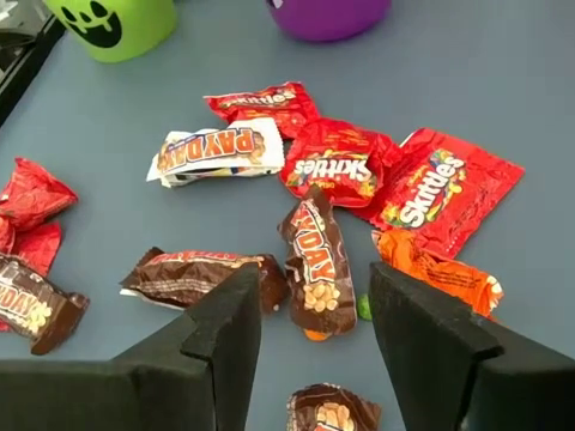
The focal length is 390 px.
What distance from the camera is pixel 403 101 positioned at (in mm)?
291

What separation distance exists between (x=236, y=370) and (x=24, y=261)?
252 mm

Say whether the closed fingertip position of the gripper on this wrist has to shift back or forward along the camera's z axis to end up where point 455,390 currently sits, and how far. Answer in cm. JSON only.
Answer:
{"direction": "back", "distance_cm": 4.6}

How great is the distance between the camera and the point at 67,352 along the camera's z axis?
0.759 ft

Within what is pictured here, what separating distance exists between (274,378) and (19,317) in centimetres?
16.4

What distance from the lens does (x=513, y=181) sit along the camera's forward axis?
0.749ft

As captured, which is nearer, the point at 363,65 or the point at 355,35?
the point at 363,65

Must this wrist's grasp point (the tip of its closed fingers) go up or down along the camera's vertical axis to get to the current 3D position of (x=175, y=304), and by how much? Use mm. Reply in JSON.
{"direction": "down", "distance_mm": 33}

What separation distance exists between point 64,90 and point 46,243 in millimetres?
211

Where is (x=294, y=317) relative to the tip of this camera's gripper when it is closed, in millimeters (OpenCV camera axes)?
(-5, 32, 90)

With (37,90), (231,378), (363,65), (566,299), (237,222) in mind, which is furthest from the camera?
(37,90)

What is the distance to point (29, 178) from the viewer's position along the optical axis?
0.307 meters

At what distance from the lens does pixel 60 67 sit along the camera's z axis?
443mm

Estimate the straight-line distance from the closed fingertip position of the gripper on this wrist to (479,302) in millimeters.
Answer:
102

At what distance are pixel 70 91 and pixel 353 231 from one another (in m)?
0.350

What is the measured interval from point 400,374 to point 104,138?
1.111ft

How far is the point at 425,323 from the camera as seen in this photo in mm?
72

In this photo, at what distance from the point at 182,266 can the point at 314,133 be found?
13.0 centimetres

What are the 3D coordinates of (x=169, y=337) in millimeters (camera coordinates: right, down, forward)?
(-20, 21, 65)

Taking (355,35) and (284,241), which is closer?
(284,241)

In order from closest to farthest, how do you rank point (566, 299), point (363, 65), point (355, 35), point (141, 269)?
point (566, 299)
point (141, 269)
point (363, 65)
point (355, 35)

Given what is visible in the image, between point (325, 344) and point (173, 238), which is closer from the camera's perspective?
point (325, 344)

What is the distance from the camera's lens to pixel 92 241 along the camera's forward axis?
0.279 m

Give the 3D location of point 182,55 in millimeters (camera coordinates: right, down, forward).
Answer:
(-108, -164, 397)

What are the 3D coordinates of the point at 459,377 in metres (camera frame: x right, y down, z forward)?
(0.027, 0.026, 0.062)

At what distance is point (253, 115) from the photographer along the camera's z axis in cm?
28.6

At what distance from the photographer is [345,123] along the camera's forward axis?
10.93 inches
